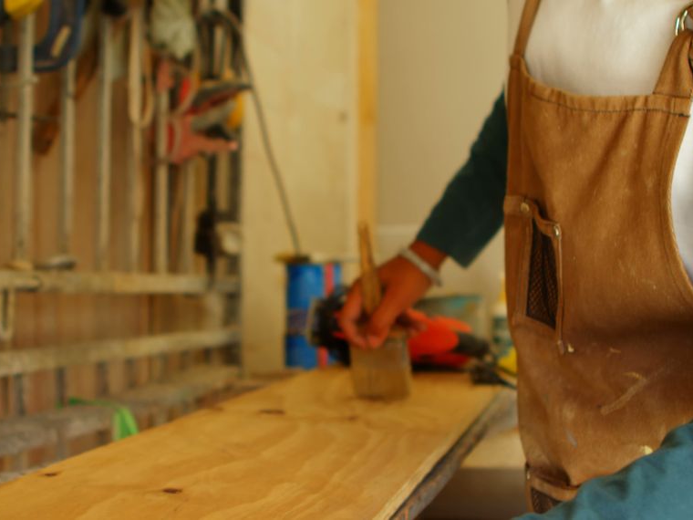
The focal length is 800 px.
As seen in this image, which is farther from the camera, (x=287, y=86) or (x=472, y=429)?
(x=287, y=86)

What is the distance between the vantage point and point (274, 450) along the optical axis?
1.07 metres

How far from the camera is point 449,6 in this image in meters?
3.46

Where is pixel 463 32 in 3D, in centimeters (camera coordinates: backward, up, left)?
(-344, 98, -51)

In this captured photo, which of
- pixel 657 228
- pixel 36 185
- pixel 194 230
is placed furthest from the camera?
pixel 194 230

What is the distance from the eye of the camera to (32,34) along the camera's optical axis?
1594mm

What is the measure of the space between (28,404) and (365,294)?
777mm

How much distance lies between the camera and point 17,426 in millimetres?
1466

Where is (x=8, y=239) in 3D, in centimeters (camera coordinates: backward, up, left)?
(-173, 4, 72)

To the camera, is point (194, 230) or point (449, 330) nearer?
point (449, 330)

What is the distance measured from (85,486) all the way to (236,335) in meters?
1.48

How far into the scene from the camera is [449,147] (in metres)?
3.46

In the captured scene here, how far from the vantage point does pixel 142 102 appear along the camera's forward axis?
6.90ft

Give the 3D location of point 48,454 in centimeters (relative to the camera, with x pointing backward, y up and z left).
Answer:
(-184, -44, 68)

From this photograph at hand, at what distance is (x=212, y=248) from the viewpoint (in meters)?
2.31

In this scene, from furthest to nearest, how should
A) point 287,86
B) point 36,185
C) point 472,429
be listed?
point 287,86 → point 36,185 → point 472,429

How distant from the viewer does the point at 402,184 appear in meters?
3.58

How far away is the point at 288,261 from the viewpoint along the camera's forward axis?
8.31ft

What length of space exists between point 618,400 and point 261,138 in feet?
7.05

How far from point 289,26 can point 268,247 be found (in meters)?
0.91

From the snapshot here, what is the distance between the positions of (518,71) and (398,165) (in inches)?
98.5

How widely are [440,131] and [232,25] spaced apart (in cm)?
149

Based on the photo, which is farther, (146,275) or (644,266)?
(146,275)
